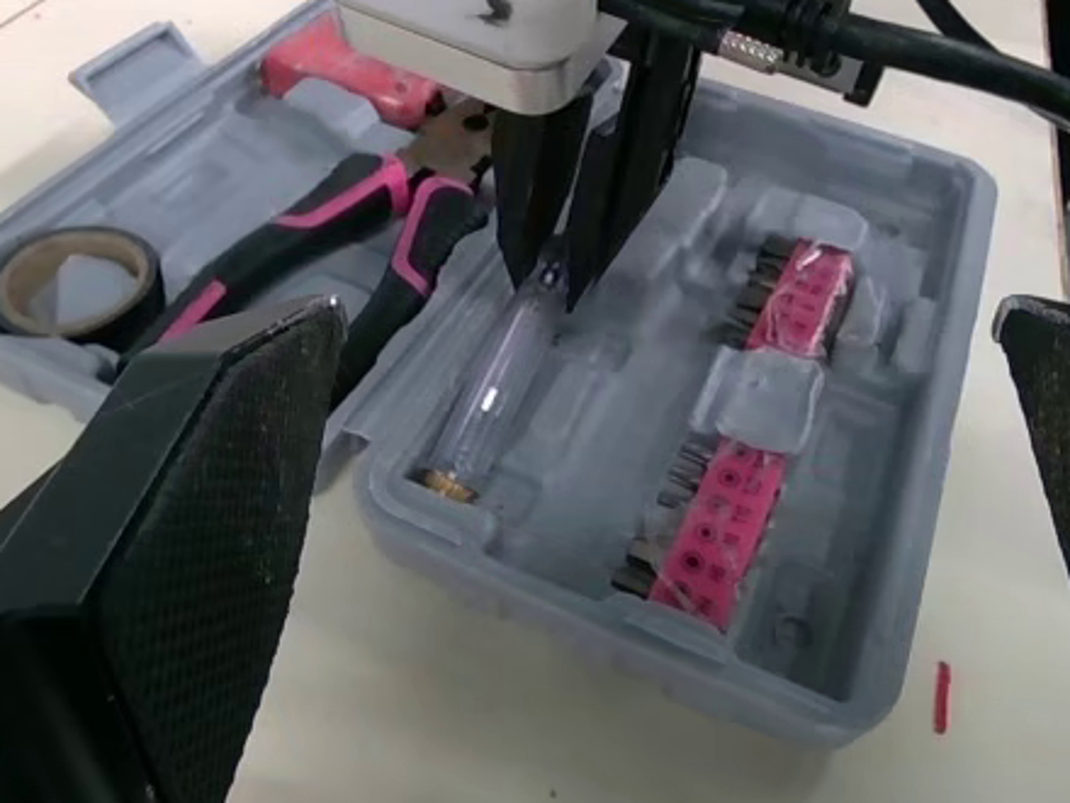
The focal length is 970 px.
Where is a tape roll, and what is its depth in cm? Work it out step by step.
Pixel: (27, 273)
Opposite edges: (0, 272), (164, 297)
Span in pixels = √((164 - 0)² + (297 - 272)²) = 166 px
True span ≈ 4.2 cm
Depth = focal length × true span / span in pixels = 970 × 4.2 / 166 = 24.5 cm
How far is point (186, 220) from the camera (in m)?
0.272
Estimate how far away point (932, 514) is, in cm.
21.6
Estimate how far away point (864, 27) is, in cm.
13.2
